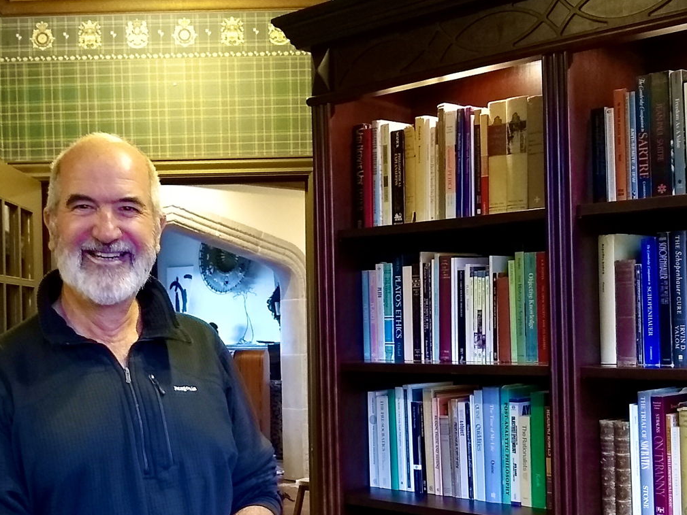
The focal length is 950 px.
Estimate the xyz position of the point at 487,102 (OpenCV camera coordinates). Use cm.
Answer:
(35, -38, 240)

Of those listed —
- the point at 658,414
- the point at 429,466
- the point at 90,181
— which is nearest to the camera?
the point at 90,181

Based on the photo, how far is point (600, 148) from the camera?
6.68 feet

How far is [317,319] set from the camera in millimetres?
2361

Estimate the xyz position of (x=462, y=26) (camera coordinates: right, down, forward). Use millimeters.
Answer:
(257, -503, 2134)

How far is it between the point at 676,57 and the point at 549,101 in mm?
372

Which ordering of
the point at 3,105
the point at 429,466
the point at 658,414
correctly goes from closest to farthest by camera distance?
the point at 658,414 < the point at 429,466 < the point at 3,105

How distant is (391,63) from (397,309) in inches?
23.0

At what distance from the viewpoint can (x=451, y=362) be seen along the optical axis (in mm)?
2207

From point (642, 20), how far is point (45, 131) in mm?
2574

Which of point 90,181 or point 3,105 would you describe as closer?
point 90,181

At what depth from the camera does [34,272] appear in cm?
365

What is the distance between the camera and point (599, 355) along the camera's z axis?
201cm

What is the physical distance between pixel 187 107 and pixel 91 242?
226cm

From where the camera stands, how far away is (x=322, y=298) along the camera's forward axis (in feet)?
7.72

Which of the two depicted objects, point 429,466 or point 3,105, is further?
point 3,105

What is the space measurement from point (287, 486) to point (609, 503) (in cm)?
562

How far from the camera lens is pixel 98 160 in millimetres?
1631

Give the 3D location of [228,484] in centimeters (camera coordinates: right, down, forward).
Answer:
(-20, 40, 163)

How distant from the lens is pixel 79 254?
1.59m

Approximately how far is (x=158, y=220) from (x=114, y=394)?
1.27 feet

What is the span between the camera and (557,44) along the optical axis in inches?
78.2

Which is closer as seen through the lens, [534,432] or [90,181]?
[90,181]
